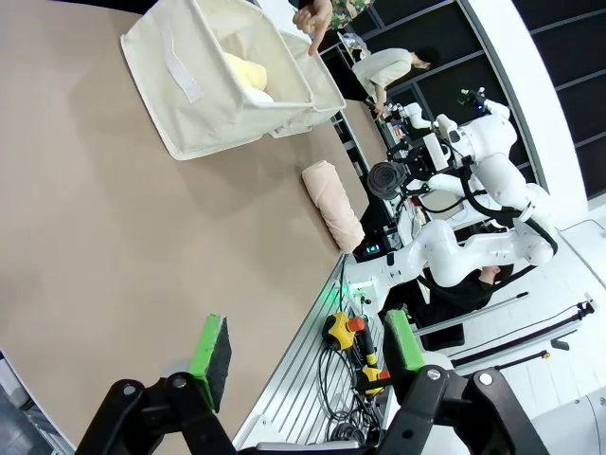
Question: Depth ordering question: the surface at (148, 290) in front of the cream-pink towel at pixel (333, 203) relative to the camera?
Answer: yes

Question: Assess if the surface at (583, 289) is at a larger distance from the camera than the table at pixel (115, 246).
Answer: yes

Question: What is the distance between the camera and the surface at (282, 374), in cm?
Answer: 67.8 centimetres

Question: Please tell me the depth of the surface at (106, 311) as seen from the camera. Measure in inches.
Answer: 10.7 inches

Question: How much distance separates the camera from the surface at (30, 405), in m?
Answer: 0.196 metres

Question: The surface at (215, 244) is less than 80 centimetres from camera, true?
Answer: yes

